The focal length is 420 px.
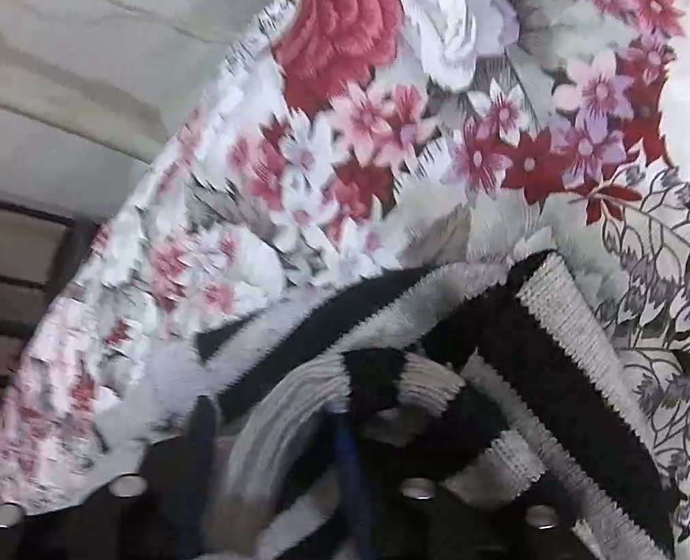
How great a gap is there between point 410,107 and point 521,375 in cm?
9.1

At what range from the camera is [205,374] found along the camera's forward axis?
186mm

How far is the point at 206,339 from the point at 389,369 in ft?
0.372

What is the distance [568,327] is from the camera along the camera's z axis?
91 mm

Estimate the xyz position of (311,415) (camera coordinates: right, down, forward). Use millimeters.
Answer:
(-8, 35, 103)

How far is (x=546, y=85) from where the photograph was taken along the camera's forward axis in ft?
0.349

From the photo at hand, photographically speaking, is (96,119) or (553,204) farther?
(96,119)

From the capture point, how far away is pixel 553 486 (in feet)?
0.272

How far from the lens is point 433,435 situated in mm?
101

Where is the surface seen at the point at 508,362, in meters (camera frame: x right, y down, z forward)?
(0.041, 0.020, 0.098)

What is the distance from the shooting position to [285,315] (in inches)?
6.45

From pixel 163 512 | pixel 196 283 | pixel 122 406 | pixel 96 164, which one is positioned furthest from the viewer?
pixel 96 164

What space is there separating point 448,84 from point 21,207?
85.1 cm

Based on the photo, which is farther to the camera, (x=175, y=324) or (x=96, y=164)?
(x=96, y=164)

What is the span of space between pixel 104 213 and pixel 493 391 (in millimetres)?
876

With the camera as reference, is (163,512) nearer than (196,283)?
Yes

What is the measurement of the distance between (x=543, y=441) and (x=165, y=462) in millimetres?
90

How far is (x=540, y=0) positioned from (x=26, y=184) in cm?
86.4

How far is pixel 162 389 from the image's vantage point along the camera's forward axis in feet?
0.684

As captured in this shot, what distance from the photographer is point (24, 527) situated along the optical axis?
5.1 centimetres

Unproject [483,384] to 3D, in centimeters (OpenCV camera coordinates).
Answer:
(3.6, 2.6, 10.1)

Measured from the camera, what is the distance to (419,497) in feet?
0.244

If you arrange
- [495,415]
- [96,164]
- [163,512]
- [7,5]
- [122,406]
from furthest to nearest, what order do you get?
1. [96,164]
2. [7,5]
3. [122,406]
4. [495,415]
5. [163,512]
